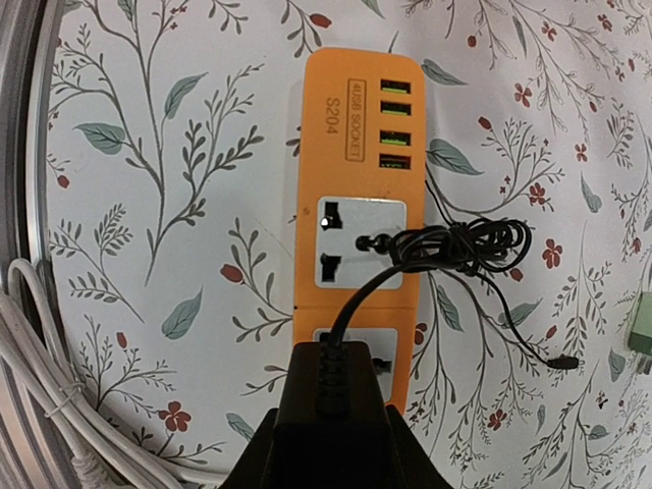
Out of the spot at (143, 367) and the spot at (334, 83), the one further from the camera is the spot at (143, 367).
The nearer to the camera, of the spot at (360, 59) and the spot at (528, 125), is the spot at (360, 59).
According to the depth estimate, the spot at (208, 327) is 155 mm from the camera.
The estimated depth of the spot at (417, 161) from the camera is 130 mm.
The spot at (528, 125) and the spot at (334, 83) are 119 mm apart.
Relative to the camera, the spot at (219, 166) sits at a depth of 152 mm.
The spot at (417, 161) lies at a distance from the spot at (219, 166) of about 87 mm.
